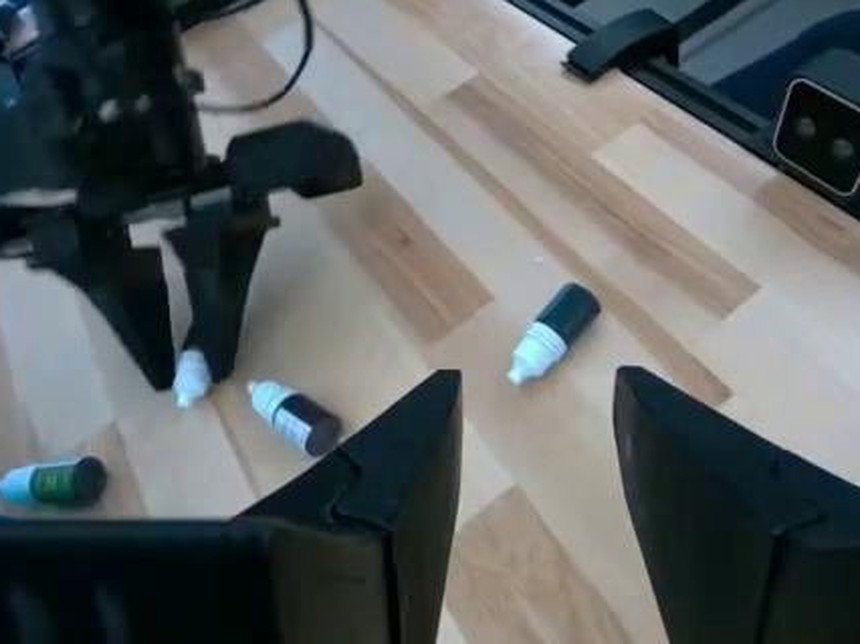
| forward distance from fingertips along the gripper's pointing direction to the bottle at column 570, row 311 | 15 cm |
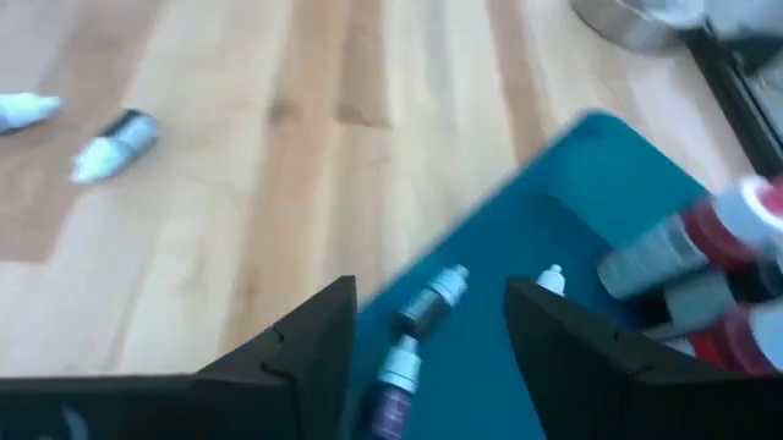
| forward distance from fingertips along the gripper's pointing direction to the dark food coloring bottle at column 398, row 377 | 5 cm |
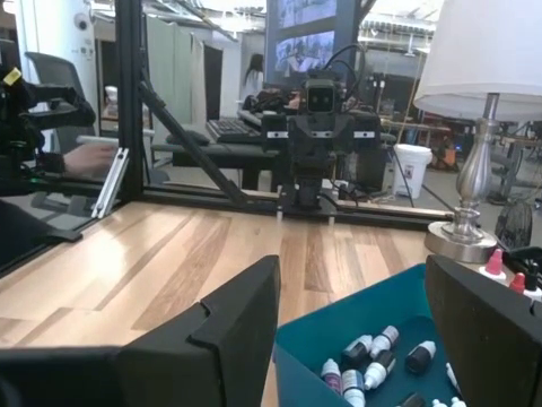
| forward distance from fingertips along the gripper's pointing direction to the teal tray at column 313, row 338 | 17 cm |
